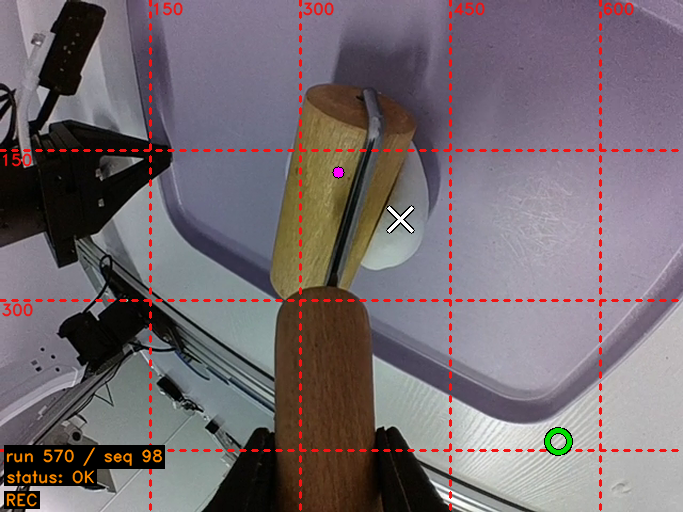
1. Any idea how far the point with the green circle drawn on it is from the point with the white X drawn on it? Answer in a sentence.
Measured in 3D, the distance from the point with the green circle drawn on it to the point with the white X drawn on it is 183 mm.
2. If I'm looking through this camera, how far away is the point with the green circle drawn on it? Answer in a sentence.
The image puts the point with the green circle drawn on it at a depth of 183 mm.
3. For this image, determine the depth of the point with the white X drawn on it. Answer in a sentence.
The depth of the point with the white X drawn on it is 131 mm.
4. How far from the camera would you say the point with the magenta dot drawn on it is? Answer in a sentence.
The point with the magenta dot drawn on it sits 111 mm from the camera.
